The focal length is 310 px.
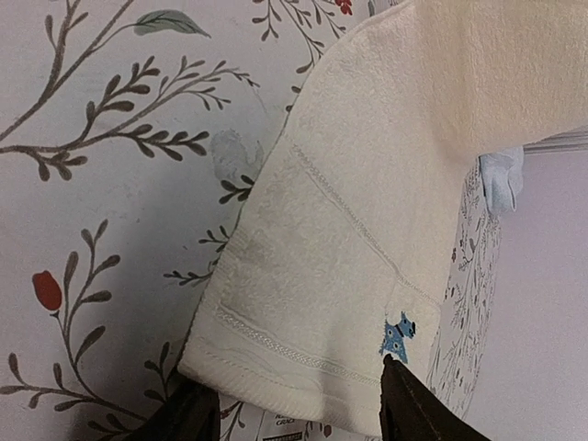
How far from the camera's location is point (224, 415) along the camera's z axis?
98 millimetres

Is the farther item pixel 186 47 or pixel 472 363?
pixel 472 363

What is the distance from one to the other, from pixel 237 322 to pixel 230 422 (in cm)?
4.1

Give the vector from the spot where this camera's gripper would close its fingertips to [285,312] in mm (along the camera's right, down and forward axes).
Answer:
(-5, -15, 26)

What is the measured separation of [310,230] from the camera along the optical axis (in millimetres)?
133

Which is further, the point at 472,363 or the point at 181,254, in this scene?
the point at 472,363

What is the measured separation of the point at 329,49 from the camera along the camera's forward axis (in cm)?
14.8

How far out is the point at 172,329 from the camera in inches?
3.43

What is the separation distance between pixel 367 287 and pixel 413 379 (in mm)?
86

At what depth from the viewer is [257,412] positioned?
0.109 m

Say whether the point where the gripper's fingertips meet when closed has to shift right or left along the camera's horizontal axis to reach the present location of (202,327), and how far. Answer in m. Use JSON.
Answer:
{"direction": "left", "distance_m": 0.032}

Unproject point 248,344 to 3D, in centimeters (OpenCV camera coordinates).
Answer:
(-1.7, 4.6, 10.6)

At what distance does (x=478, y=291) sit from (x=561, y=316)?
21.9 cm

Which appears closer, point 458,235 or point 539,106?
point 539,106

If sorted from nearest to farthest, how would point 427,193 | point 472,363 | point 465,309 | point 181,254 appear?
point 181,254 → point 427,193 → point 465,309 → point 472,363

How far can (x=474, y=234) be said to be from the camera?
1.189 feet

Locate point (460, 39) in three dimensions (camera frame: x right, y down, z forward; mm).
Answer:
(105, -113, 158)

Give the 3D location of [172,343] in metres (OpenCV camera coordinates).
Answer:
(-0.038, 0.039, 0.087)

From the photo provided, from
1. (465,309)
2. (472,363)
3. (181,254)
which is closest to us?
(181,254)

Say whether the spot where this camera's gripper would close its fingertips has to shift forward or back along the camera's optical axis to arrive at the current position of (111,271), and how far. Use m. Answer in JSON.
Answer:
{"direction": "back", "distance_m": 0.018}

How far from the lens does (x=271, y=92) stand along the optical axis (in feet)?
0.391

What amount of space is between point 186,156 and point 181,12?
0.054 metres

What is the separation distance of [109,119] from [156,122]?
15 millimetres

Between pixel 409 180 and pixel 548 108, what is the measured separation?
0.371 ft

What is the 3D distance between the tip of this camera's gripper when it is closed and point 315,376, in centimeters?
3.6

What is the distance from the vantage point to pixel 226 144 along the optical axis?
0.341ft

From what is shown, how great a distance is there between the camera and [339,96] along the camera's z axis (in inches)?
5.96
